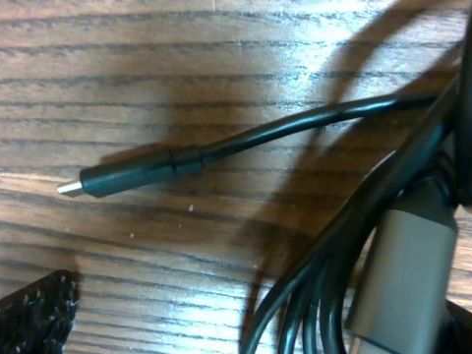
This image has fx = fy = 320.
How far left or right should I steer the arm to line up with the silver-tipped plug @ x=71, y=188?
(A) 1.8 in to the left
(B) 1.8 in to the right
A

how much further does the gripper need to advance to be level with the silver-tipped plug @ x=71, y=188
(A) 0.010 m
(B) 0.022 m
A

